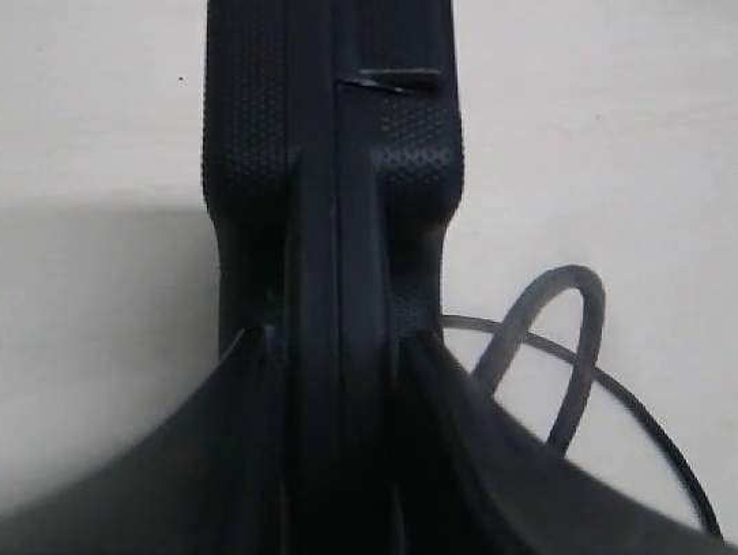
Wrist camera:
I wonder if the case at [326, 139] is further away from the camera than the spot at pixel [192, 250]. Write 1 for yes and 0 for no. 0
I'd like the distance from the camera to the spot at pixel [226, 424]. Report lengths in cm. About 8.2 cm
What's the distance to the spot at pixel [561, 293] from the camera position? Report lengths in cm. About 41.4 cm
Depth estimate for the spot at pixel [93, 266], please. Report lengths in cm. About 30.4 cm
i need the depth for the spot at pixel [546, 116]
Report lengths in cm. About 46.0 cm
